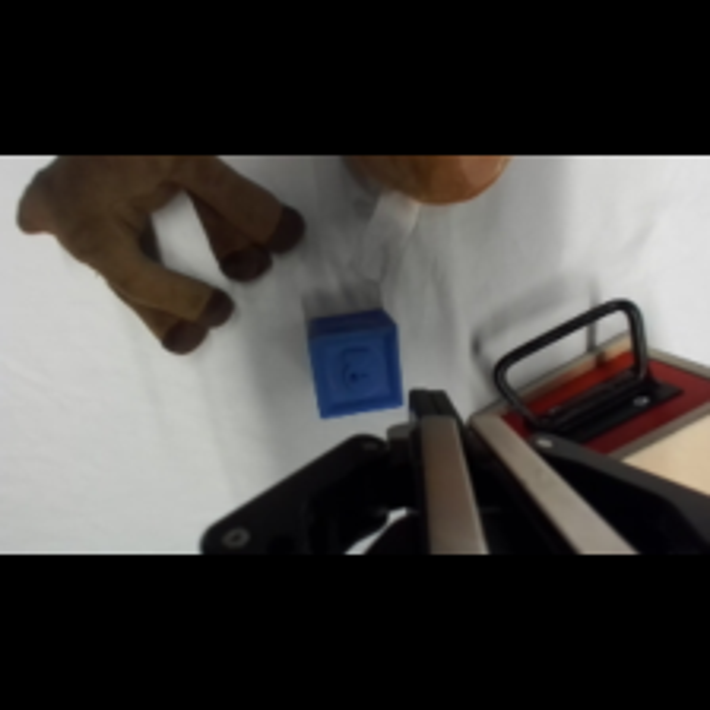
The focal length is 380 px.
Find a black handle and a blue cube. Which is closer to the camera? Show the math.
Black handle: at (578, 356), depth ≈ 31.3 cm
Blue cube: at (356, 362), depth ≈ 24.5 cm
Comparison: 24.5 < 31.3
Closer: blue cube
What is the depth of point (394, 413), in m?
0.313
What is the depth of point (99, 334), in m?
0.270
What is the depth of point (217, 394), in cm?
29.3
